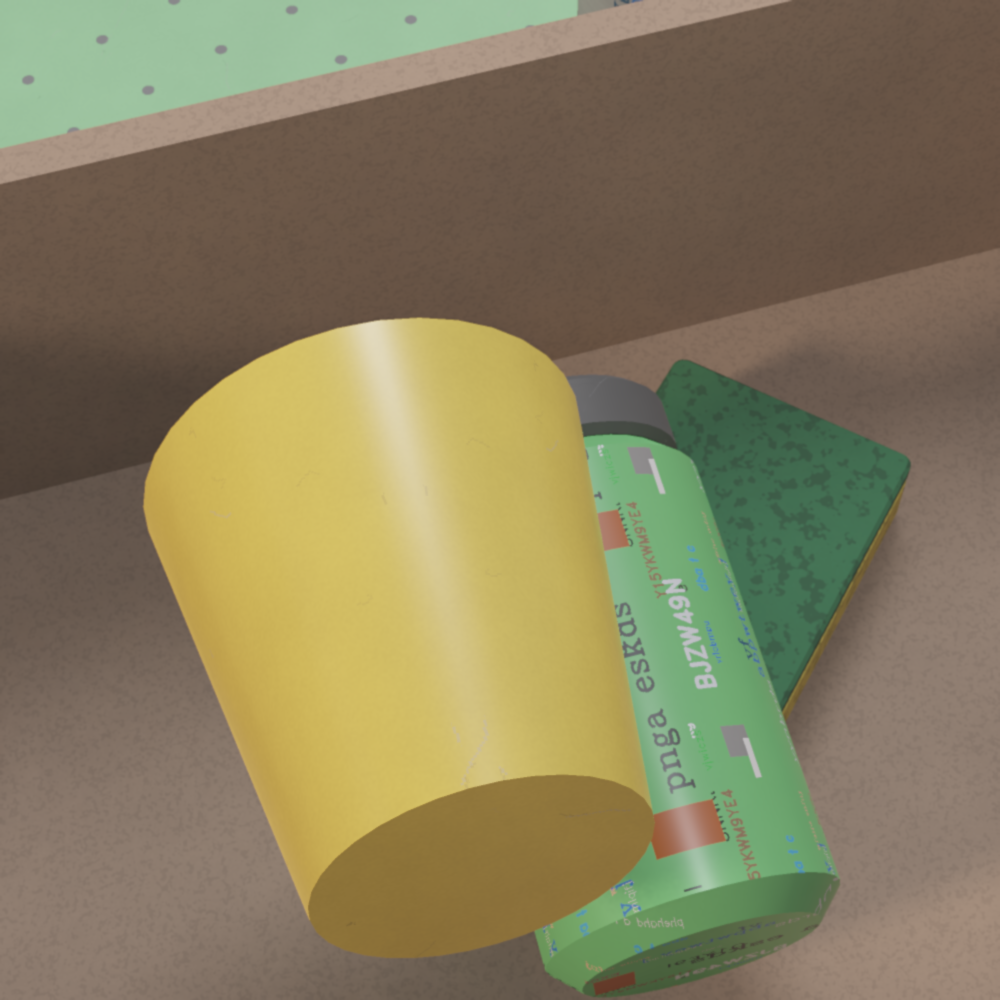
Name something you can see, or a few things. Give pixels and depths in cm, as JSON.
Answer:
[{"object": "cup", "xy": [410, 630], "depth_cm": 32.5}]

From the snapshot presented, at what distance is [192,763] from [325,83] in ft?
0.539

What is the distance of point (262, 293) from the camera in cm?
47.7

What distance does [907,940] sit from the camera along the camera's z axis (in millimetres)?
453

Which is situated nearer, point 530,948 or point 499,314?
point 530,948

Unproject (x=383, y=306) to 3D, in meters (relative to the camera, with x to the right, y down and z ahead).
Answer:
(-0.029, -0.048, 0.495)

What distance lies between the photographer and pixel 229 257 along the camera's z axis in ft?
1.517

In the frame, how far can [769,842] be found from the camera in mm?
388

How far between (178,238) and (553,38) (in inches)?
3.75

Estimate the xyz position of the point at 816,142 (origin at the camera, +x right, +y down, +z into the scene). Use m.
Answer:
(0.078, -0.088, 0.489)

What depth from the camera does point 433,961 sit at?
0.453 m

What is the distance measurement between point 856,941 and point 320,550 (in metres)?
0.187

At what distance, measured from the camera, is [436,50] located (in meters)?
0.438

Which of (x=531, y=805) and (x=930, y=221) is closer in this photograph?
(x=531, y=805)

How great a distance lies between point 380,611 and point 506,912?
2.48 inches

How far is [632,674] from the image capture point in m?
0.399

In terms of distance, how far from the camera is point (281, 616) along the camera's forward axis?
0.334 meters

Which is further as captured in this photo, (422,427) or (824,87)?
(824,87)
